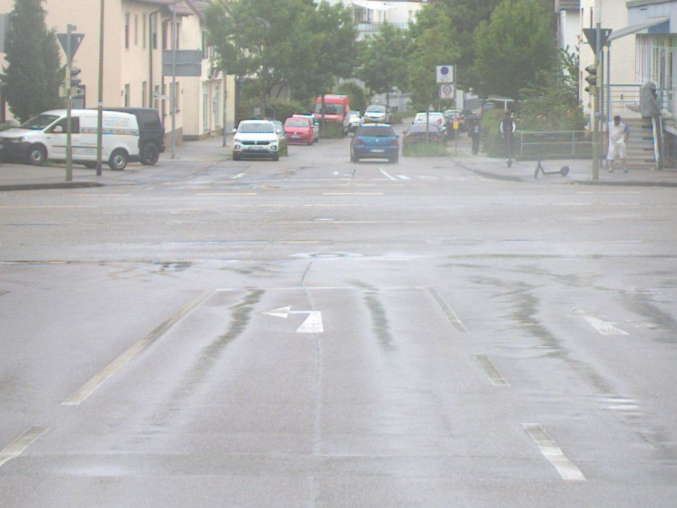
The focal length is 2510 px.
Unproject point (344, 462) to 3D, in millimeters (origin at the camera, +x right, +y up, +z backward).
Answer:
(33, -1089, -13290)

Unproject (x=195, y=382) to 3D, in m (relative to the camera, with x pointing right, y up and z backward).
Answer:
(-1.01, -0.90, -17.82)

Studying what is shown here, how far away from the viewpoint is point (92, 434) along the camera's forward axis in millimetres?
14530

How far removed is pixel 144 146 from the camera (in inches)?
3125

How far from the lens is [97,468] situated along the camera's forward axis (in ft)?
41.9

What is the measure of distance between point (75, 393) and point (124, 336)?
5.61 m

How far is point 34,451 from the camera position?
1351 centimetres

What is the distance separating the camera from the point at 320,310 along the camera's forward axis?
1052 inches

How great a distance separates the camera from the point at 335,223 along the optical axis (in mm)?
49392

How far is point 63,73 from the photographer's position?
3151 inches

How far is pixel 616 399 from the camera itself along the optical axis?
56.3ft

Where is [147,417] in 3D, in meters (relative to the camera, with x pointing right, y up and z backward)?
(-1.21, -1.02, -15.84)

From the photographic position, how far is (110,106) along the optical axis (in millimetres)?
78759
